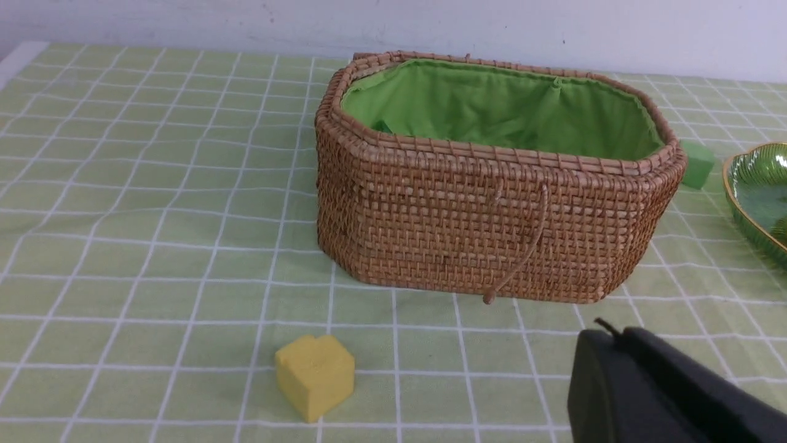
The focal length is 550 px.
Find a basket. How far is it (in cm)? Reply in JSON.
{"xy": [492, 234], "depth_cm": 39.4}
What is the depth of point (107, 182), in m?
0.502
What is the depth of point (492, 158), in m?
0.364
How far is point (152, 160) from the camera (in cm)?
53.7
